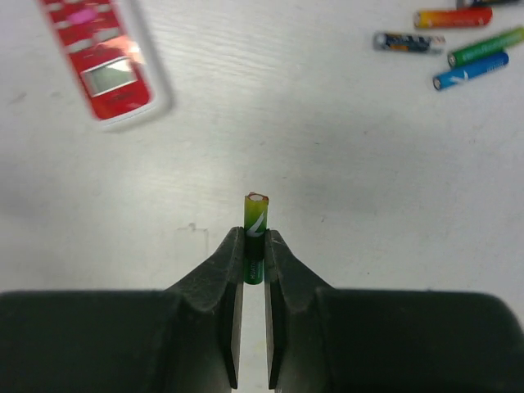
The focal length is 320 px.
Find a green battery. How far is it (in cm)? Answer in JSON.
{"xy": [255, 202], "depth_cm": 13.8}
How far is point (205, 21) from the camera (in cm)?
20.2
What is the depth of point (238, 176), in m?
0.231
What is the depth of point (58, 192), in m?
0.236
